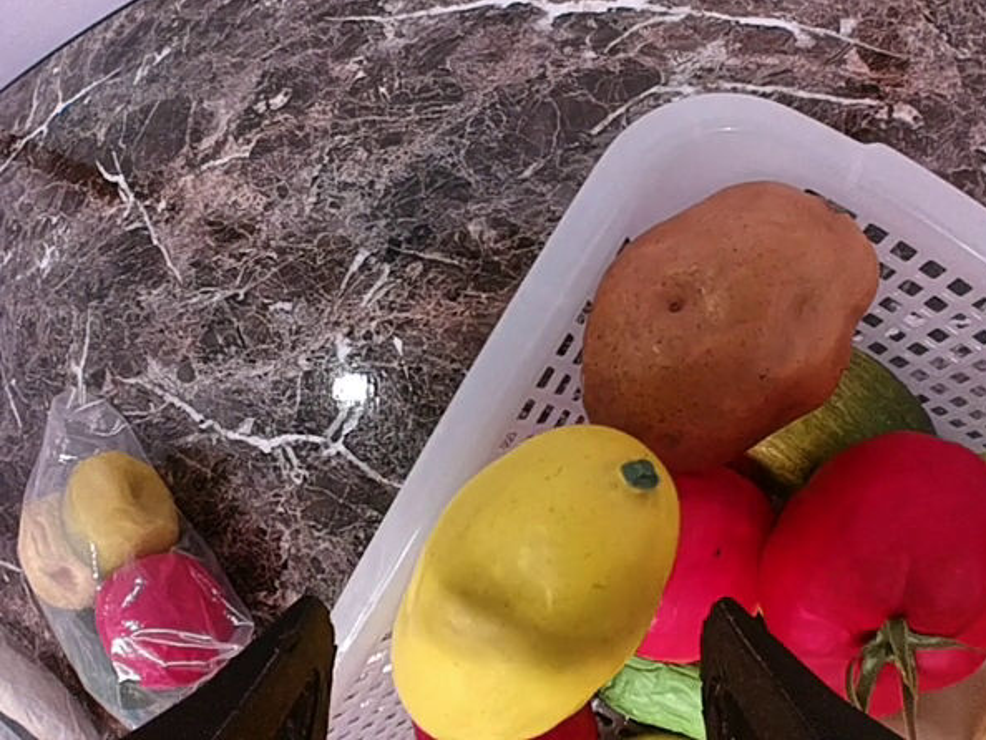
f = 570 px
| tool tip to the white basket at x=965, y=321 | 158 mm. |
| distance, fingertips to the red fruit at x=724, y=515 | 87 mm. |
